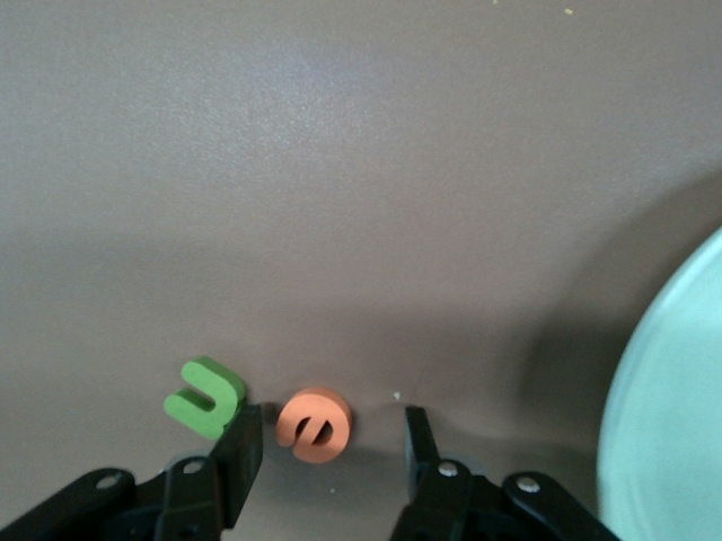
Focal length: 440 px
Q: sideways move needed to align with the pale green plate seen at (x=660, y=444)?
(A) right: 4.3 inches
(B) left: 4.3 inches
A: A
